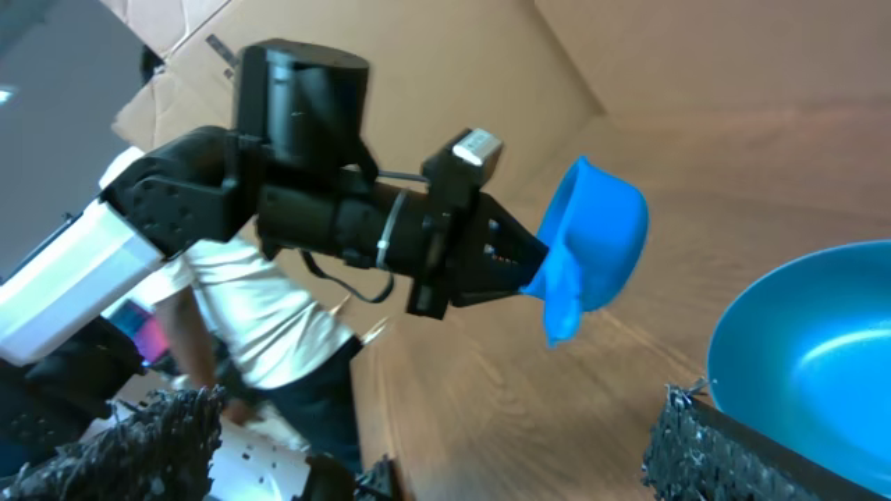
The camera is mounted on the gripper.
Vertical direction in the photo, the small blue scoop @ (592, 230) to the bright blue bowl @ (799, 350): down.
To line up with the gripper, the bright blue bowl @ (799, 350) should be shifted sideways, as seen in the image, to the left.
With respect to the bright blue bowl @ (799, 350), the small blue scoop @ (592, 230) is positioned to the left in the frame.
